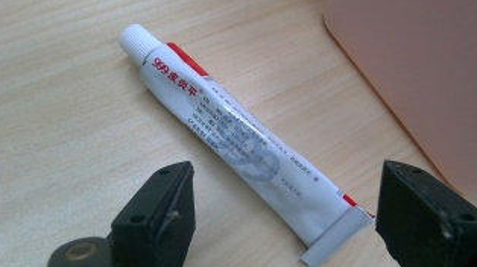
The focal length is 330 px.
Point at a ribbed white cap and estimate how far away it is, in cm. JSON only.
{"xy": [137, 41], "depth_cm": 13.9}
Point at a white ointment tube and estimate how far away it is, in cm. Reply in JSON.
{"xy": [322, 214], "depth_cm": 13.2}
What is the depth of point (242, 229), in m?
0.142
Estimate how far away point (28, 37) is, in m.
0.142
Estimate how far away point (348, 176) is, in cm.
16.8
